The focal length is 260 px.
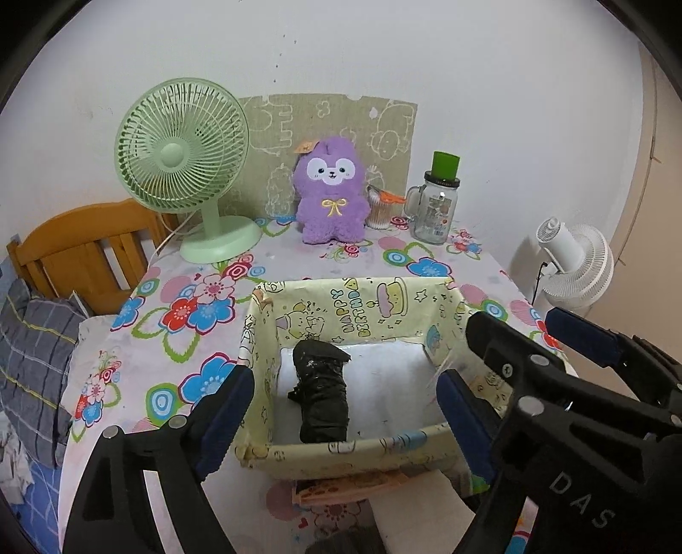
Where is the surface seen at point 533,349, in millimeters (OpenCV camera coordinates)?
(67, 18, 74)

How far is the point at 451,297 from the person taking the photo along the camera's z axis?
0.24 meters

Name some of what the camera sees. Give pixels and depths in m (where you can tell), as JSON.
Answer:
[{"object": "yellow cartoon-print box", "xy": [362, 307], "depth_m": 0.257}, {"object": "green desk fan", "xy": [187, 166], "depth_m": 0.280}, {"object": "purple plush toy", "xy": [333, 196], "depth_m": 0.445}, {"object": "cotton-swab cup", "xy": [379, 209], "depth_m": 0.515}, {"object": "crumpled black plastic bag", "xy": [322, 396], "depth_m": 0.216}, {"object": "wooden headboard", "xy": [81, 252]}]

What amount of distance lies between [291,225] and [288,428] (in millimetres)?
430

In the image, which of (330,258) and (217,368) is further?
(330,258)

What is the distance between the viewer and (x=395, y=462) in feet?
0.51

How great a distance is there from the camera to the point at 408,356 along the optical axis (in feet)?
0.93

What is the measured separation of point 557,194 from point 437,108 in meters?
0.51

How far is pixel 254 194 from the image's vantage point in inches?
21.09

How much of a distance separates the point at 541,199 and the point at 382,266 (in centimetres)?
63.2

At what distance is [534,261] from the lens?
76.5 cm

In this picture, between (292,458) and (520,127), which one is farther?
(520,127)

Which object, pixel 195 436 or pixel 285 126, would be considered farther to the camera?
pixel 285 126

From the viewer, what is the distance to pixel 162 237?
0.51m

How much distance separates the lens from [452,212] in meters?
0.47

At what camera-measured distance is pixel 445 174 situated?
423mm

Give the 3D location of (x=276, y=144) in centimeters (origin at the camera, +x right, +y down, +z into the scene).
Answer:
(-14.1, -32.3, 47.0)

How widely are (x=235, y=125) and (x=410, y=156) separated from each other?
393mm
